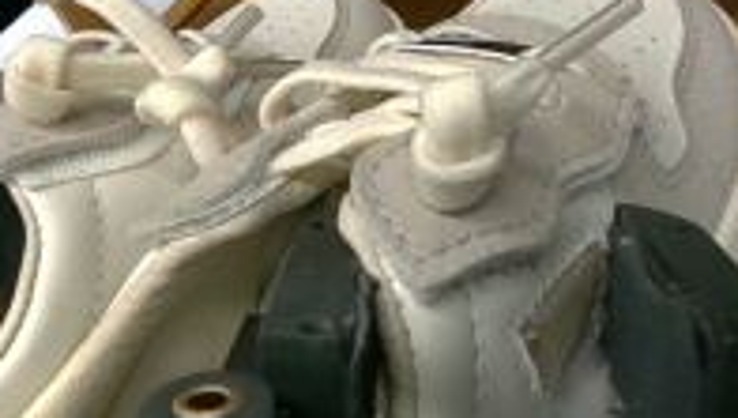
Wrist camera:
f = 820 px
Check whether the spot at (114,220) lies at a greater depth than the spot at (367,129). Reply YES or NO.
YES

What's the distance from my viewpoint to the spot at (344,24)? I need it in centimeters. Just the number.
18.0

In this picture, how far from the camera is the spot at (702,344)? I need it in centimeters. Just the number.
7.2

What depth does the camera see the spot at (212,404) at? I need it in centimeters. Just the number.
7.2

